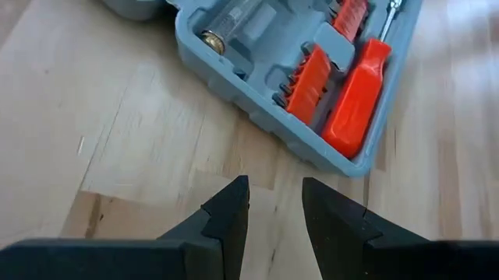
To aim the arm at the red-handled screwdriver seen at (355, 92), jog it 0.05 metres to the right and 0.03 metres up.
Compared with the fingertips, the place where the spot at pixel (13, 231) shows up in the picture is lower.
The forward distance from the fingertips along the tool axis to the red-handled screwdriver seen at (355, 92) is 0.05 metres.
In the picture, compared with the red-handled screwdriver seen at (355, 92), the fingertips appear lower.
